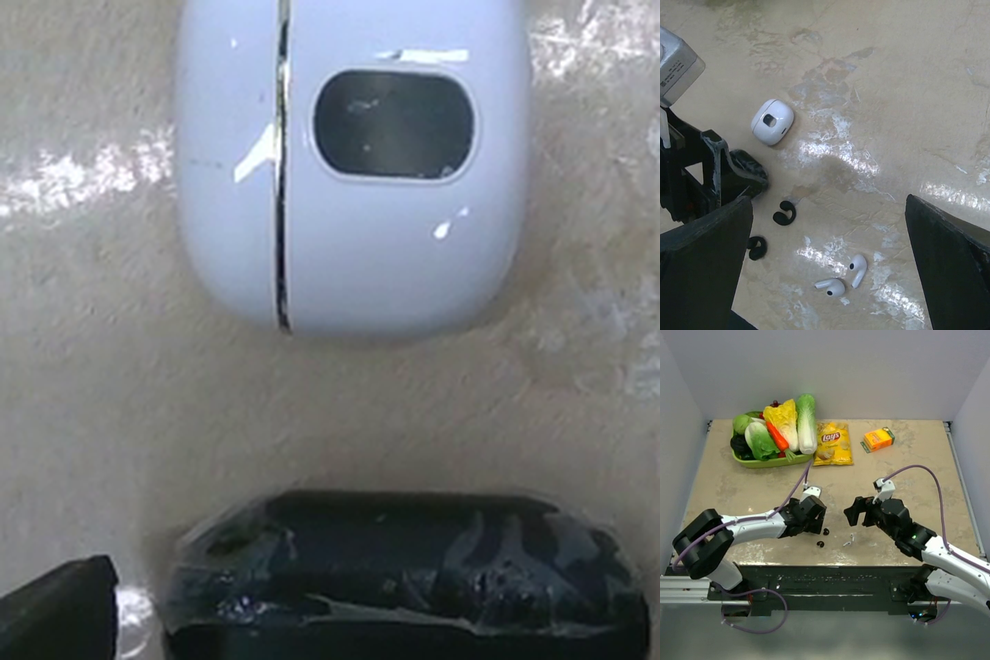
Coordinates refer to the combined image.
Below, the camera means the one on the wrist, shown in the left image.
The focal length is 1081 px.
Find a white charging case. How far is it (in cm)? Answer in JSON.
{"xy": [351, 122], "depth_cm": 12.8}
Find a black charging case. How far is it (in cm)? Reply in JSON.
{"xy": [404, 631], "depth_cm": 13.7}
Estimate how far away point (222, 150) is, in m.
0.130
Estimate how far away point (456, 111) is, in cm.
12.8
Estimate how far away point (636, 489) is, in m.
0.159
